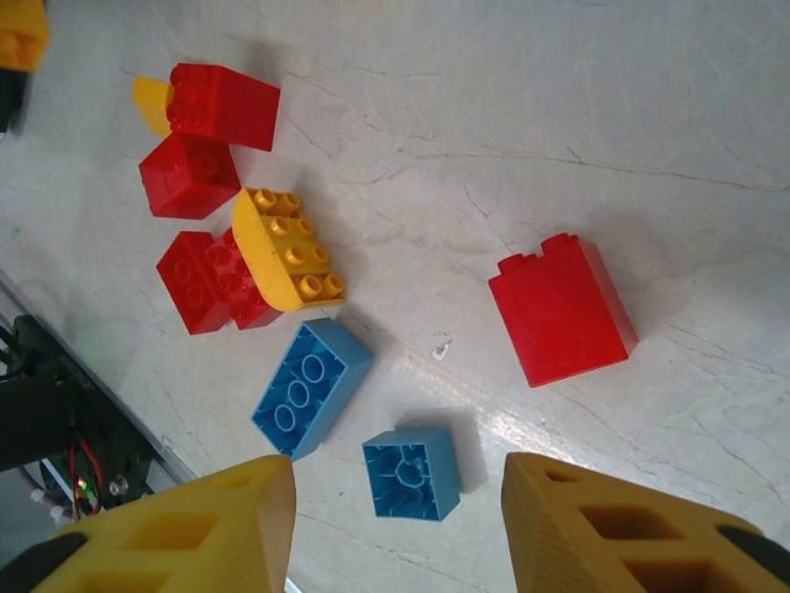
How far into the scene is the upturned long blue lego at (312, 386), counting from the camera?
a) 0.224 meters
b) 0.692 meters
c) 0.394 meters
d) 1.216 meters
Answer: a
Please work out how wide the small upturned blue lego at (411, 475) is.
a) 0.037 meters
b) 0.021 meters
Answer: a
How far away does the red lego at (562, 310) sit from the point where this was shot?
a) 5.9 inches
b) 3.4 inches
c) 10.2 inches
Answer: a
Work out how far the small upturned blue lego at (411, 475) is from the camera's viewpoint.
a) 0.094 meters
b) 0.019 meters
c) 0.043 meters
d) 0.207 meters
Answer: d
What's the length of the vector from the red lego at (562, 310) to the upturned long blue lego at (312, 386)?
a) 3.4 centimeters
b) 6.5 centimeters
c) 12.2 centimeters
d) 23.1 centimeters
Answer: c
